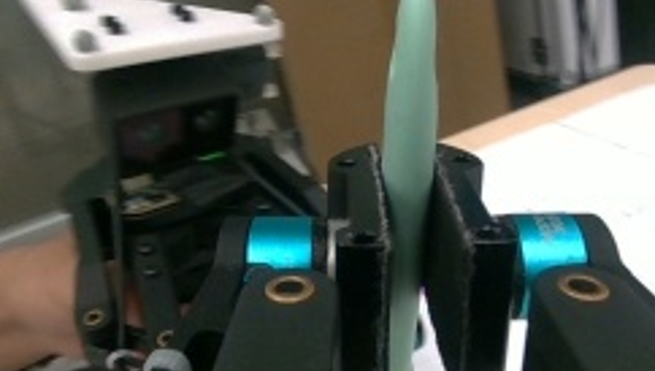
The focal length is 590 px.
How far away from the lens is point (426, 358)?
0.362m

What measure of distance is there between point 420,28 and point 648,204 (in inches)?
16.81

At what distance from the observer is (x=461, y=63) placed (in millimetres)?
1997

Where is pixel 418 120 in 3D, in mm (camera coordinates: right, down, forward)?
(14, -10, 90)

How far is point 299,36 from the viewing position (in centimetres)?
188.5

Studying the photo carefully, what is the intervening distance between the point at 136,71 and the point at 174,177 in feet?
0.139

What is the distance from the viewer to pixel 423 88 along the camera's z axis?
0.292 feet

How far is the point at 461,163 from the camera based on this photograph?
10.5 cm

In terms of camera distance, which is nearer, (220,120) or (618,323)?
(618,323)

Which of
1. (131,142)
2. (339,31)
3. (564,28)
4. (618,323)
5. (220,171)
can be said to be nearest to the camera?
(618,323)

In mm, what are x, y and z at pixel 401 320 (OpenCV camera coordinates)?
(13, 24, 105)

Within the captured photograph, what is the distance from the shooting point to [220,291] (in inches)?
3.16

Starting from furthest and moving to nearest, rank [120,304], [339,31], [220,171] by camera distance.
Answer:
[339,31] → [220,171] → [120,304]

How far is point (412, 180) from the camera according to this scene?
94mm

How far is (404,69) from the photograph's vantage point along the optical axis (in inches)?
3.48

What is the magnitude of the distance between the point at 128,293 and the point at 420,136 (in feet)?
0.392

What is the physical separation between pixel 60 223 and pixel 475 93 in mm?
1803

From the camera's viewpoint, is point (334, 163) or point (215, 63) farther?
point (215, 63)

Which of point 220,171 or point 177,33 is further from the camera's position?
point 220,171

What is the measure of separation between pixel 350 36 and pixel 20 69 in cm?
137.0

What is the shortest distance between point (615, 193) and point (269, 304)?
1.537 ft

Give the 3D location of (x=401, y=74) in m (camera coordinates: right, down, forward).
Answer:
(0.011, -0.017, 0.089)

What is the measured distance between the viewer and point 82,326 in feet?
0.553
